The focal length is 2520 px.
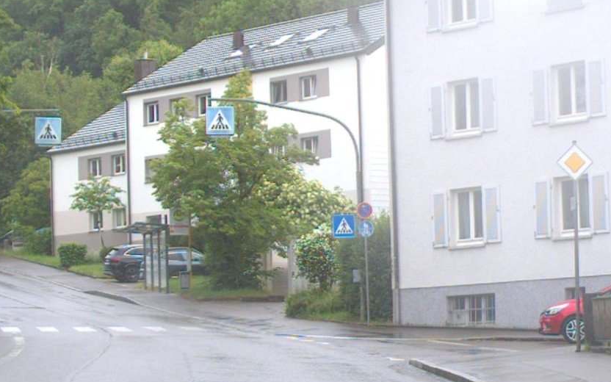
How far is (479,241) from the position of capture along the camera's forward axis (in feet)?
209

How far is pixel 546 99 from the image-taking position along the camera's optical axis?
203 ft

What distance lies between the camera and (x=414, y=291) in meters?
65.7

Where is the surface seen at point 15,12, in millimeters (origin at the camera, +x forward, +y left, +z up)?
(68515, 7843, 4802)

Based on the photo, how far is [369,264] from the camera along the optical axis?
224 feet

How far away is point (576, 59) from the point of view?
201ft

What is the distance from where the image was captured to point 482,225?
2515 inches

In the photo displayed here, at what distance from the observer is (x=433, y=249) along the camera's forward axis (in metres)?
64.9

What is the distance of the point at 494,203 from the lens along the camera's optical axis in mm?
63450

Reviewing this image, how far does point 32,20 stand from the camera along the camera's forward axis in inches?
2719
